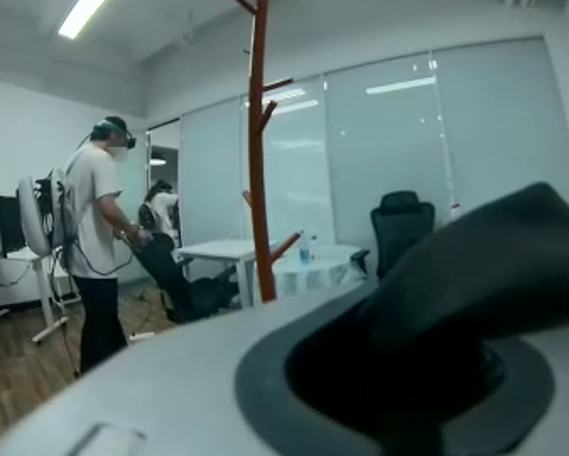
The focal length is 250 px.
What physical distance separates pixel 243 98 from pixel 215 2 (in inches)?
47.98

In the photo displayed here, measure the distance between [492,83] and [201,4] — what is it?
10.861 ft

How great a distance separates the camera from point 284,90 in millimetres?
2538

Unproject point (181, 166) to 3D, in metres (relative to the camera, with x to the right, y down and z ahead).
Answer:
(-1.443, -0.780, 3.578)

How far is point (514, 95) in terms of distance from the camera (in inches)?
51.62

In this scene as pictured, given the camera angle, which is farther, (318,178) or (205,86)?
(205,86)

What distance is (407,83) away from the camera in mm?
1817

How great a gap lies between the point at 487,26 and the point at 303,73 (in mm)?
1946

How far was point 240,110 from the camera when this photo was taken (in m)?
2.89

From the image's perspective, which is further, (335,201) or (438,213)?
(335,201)

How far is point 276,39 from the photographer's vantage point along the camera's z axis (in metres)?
2.53

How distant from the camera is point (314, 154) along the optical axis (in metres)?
2.41

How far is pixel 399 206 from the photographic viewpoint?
73.67 inches

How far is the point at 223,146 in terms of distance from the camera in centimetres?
308.1

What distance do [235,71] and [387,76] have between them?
6.372ft

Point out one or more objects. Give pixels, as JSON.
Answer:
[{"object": "black cloth", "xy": [488, 277]}]

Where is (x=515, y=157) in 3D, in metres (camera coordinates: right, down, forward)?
(1.816, -0.479, 1.415)

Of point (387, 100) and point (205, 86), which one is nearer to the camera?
point (387, 100)
